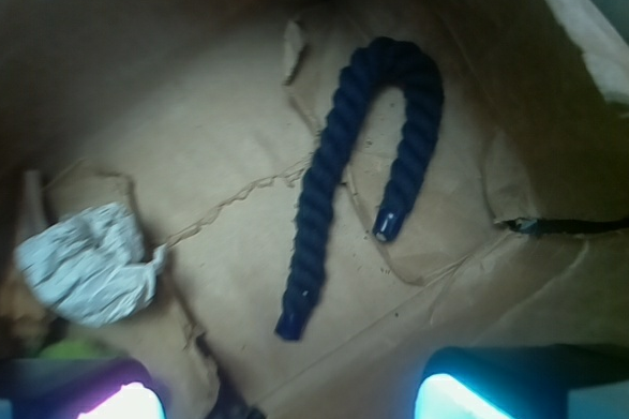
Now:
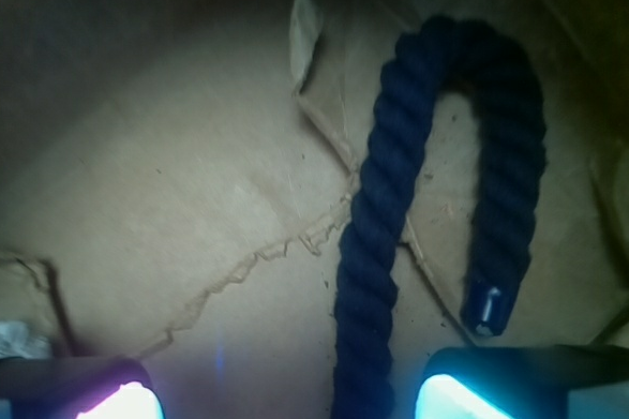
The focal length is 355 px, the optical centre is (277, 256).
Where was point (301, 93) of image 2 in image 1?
[288, 84]
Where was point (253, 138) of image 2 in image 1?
[258, 110]
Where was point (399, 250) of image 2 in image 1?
[341, 187]
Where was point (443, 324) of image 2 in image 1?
[365, 237]
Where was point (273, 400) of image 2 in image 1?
[255, 268]
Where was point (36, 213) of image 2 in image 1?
[122, 147]
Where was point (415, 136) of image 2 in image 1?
[354, 116]
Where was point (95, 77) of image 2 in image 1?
[163, 64]
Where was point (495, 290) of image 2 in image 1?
[391, 214]
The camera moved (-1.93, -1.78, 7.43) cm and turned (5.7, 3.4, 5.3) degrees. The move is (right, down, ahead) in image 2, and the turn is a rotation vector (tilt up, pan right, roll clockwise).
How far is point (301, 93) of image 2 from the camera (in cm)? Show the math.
In image 1: (288, 84)
Lens distortion: small
Corrected for the turn = (288, 84) rotated by (-5.7, -3.4, -5.3) degrees = (253, 126)
Parallax in x = 253 - 301 = -48 px
Pixels from centre = 253 - 277 = -24 px
Depth = (focal length · move right - pixels from centre · move ahead) / parallax = (355 · (-1.93) - (-24) · 7.43) / (-48) = (-685.15 - (-178.32)) / (-48) = -506.83 / (-48) = 10.6 cm
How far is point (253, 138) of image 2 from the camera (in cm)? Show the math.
In image 1: (258, 110)
Lens distortion: small
Corrected for the turn = (258, 110) rotated by (-5.7, -3.4, -5.3) degrees = (226, 152)
Parallax in x = 226 - 253 = -27 px
Pixels from centre = 226 - 277 = -51 px
Depth = (focal length · move right - pixels from centre · move ahead) / parallax = (355 · (-1.93) - (-51) · 7.43) / (-27) = (-685.15 - (-378.93)) / (-27) = -306.22 / (-27) = 11.3 cm
